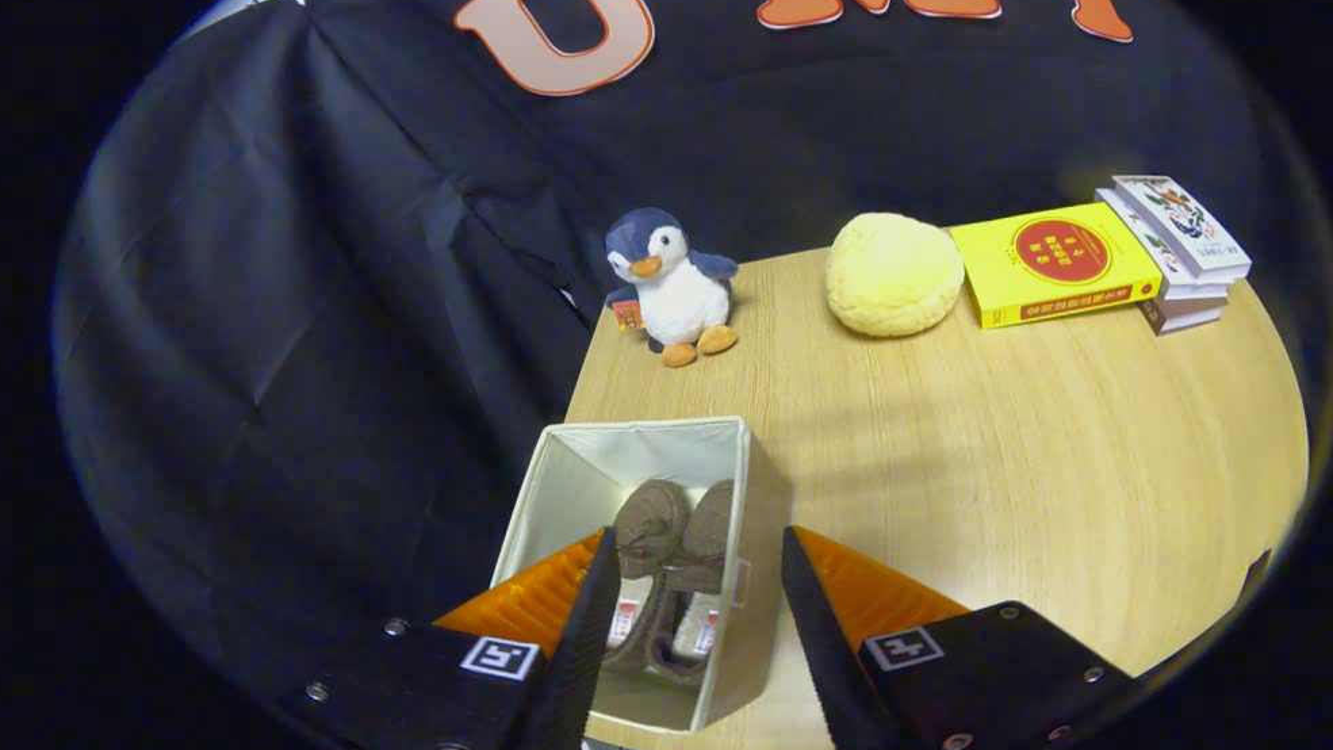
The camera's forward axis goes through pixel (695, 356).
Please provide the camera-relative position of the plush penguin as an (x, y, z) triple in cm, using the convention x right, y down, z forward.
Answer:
[-2.9, -9.3, 53.0]
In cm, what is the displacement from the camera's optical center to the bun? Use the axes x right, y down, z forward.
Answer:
[20.0, -9.6, 41.6]
